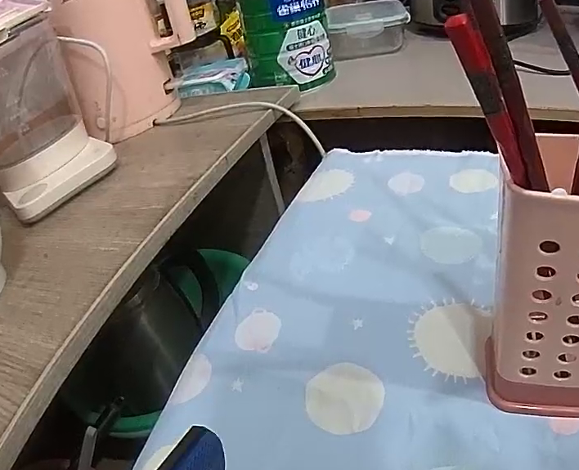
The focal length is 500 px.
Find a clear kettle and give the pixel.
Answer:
(29,115)

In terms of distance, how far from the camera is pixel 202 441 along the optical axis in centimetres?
10.4

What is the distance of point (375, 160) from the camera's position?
0.520 meters

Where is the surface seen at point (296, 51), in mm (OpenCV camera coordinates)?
(0, -256, 679)

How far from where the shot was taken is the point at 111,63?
603mm

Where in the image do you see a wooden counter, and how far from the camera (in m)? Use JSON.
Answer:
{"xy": [38, 286], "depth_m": 0.413}

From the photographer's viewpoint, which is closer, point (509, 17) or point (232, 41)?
point (509, 17)

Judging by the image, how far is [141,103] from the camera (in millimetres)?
647

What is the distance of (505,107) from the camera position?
16.2cm

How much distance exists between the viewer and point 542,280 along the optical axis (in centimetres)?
20.2

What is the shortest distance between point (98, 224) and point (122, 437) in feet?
0.865

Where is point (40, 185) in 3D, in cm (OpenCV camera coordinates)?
(-29.5, -6.1, 53.7)

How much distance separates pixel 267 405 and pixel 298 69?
51.7cm

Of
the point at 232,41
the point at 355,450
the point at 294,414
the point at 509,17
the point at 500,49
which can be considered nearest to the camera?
the point at 500,49

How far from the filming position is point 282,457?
10.68 inches

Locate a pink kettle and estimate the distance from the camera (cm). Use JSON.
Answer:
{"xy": [127, 49], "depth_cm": 60.8}

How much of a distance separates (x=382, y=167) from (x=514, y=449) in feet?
1.084

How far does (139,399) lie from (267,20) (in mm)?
520

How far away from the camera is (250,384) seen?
320 mm

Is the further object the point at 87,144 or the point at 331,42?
the point at 331,42
